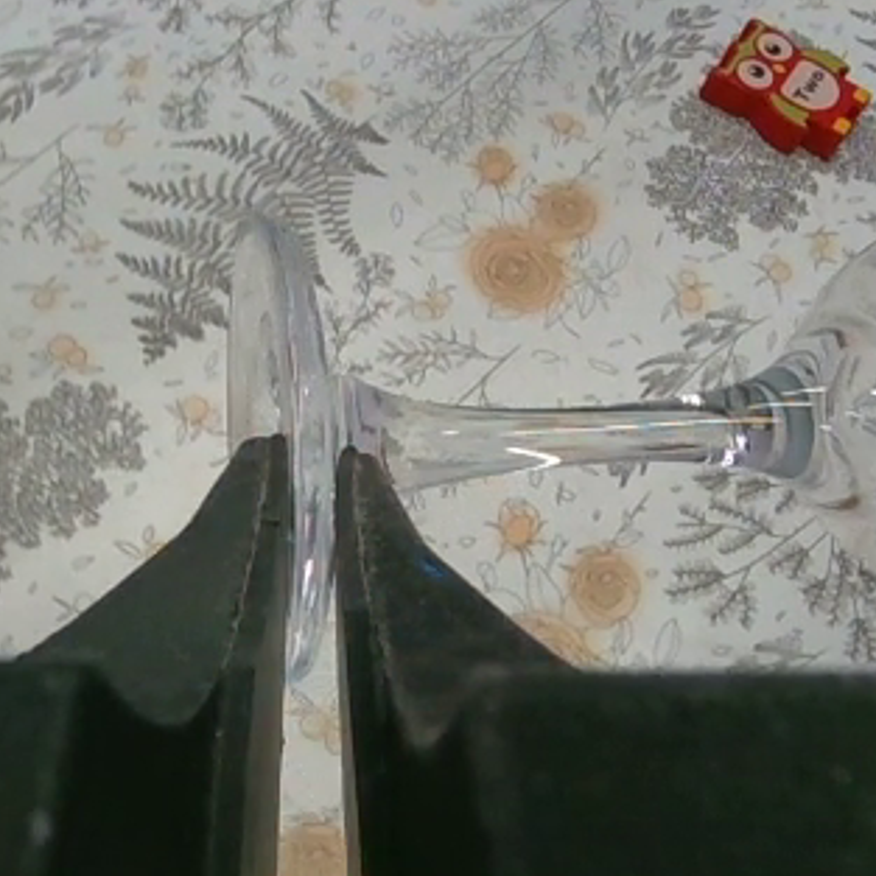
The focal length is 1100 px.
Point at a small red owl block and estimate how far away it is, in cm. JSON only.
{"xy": [799, 93], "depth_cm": 52.0}
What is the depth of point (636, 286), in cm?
48.1
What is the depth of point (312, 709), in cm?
38.4
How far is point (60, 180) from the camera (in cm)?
48.2
